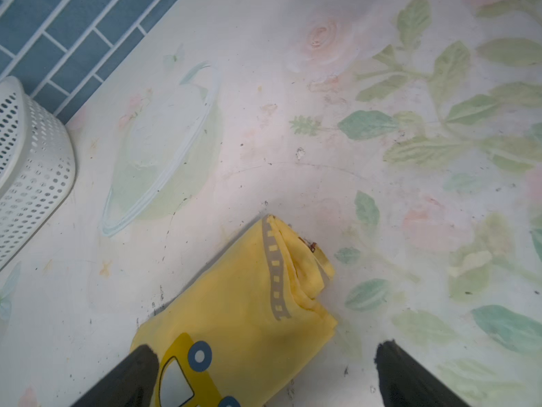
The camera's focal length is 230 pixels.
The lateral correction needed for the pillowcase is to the left.
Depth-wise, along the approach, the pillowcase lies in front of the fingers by 7.2 cm.
